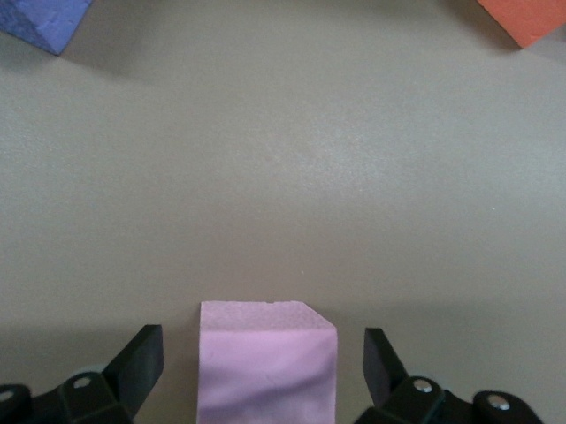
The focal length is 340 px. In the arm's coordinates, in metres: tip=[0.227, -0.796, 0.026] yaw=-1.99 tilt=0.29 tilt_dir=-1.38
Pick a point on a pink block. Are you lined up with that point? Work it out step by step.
Pink block: pixel (266, 362)
Going straight down, the gripper lands at: (264, 345)
Error right in the image ≈ -0.005 m
Error up in the image ≈ 0.003 m
Image right, in the arm's axes = (cos(yaw), sin(yaw)) = (cos(-1.99), sin(-1.99)) = (-0.407, -0.913)
Image up, in the arm's axes = (-sin(yaw), cos(yaw)) = (0.913, -0.407)
Move = error right · image right + error up · image up = -0.005 · (-0.407, -0.913) + 0.003 · (0.913, -0.407) = (0.005, 0.003) m
New position = tip + move = (0.227, -0.796) + (0.005, 0.003) = (0.232, -0.793) m
Distance to move = √(0.005² + 0.003²) = 0.006 m
Lined up (within 0.02 m)? 0.006 < 0.02, so yes
